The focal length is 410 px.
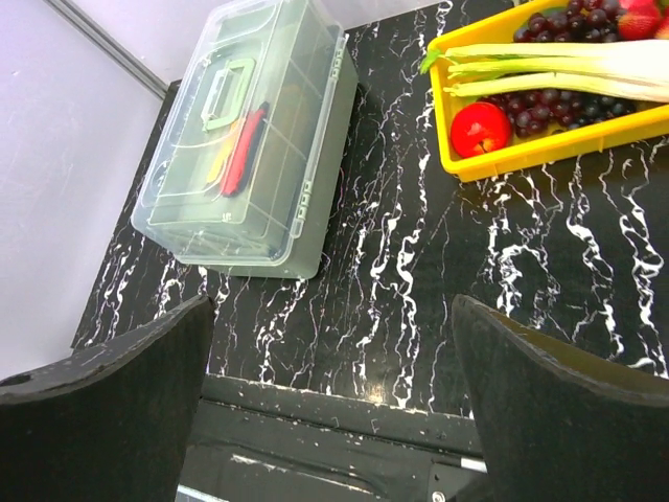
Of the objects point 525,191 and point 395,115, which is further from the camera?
point 395,115

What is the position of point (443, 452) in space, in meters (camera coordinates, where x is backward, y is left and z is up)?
(-0.475, -0.123, -0.230)

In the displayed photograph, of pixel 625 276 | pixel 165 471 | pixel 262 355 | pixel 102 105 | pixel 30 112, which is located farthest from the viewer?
pixel 102 105

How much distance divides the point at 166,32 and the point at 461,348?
1042mm

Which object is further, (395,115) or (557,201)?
(395,115)

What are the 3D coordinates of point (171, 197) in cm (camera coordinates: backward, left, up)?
(-54.8, 22.4, 7.9)

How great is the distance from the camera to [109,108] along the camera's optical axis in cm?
96.9

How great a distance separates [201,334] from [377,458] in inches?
17.03

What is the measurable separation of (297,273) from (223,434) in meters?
0.26

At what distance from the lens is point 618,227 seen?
47.3 cm

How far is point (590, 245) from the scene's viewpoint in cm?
48.0

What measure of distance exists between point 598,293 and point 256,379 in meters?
0.47

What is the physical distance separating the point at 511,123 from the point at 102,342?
82.7cm

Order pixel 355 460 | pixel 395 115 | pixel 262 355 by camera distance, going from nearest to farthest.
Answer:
pixel 355 460 → pixel 262 355 → pixel 395 115

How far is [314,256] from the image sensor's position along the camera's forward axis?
0.62m

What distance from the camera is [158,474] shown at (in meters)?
0.10

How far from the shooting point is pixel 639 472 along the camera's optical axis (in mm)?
62

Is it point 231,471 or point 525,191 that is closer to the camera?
point 525,191

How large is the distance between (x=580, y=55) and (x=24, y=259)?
1.01 metres

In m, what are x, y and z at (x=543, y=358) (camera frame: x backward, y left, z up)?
(-0.089, -0.045, -0.023)

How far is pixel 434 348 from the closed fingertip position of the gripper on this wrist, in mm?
400

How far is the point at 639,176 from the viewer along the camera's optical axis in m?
0.48

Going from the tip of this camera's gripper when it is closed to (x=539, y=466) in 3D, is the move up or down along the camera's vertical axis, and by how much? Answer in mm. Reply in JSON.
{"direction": "down", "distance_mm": 26}

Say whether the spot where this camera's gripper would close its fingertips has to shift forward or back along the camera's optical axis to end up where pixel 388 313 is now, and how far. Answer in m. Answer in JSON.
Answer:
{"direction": "forward", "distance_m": 0.413}

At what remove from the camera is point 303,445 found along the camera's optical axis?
0.55 m

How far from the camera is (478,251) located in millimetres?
538

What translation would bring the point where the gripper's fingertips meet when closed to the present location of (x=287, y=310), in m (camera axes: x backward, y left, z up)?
(-0.490, 0.077, -0.065)
